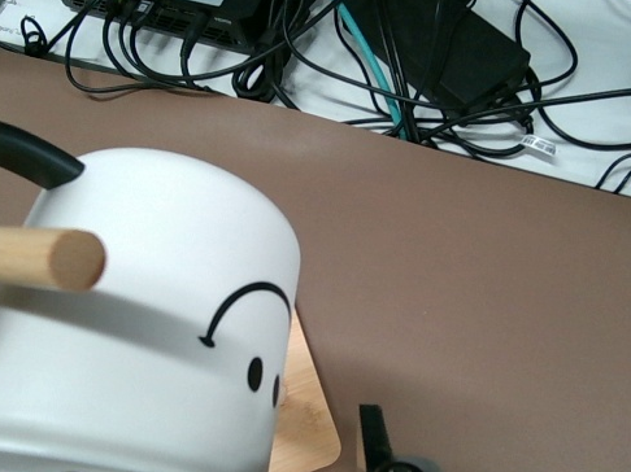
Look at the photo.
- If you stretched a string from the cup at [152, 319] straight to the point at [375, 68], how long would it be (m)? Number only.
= 0.404
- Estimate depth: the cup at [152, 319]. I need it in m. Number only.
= 0.108
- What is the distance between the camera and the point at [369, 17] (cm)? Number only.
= 49.2
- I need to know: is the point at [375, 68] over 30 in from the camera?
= No
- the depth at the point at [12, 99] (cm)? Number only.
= 54.1
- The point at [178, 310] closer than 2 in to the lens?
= No
